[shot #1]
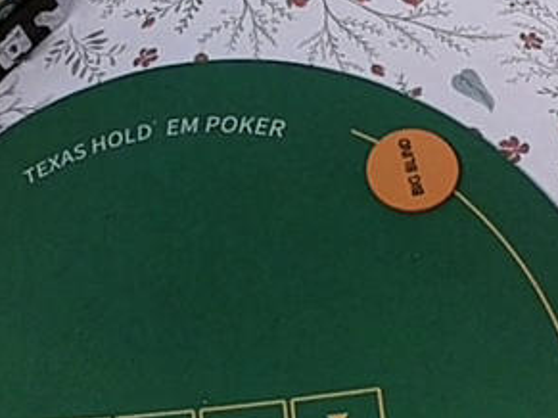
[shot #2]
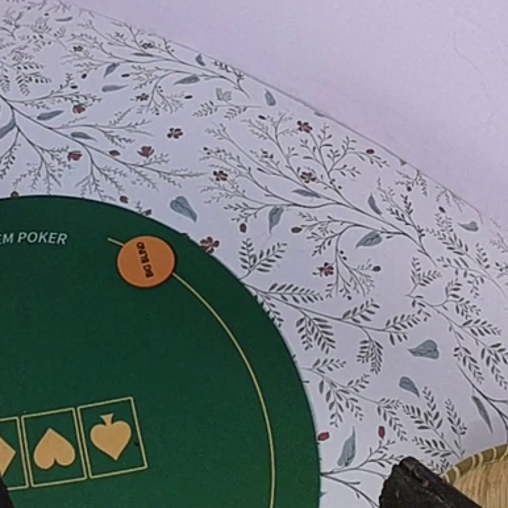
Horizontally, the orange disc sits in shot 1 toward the right.
